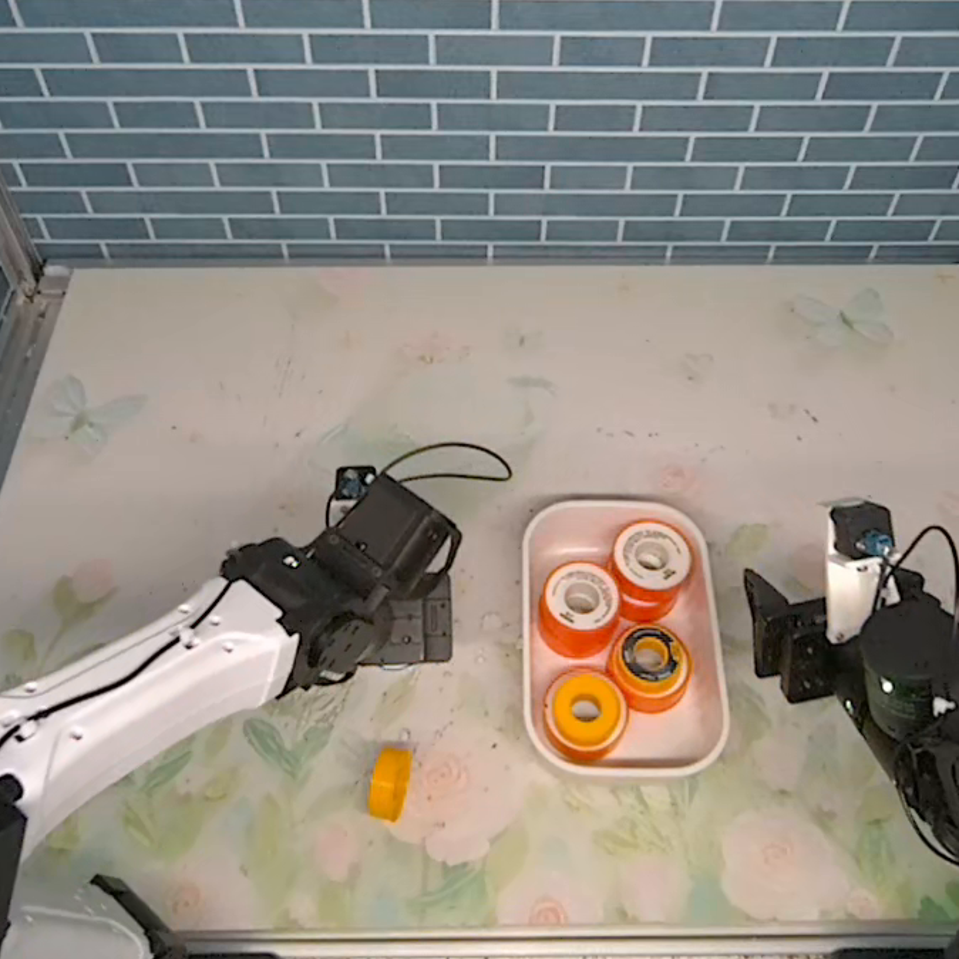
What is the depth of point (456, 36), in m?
1.04
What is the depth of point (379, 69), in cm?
106.9
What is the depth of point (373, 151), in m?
1.15
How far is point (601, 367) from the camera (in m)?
1.15
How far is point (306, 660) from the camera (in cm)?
60.2
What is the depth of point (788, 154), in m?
1.16
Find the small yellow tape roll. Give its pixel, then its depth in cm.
(389, 788), 81.0 cm
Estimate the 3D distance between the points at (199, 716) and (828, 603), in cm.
40.4
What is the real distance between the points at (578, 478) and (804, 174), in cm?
43.9
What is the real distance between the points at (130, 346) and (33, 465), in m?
0.17
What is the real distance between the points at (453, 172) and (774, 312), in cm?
40.3
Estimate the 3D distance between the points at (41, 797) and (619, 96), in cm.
85.7
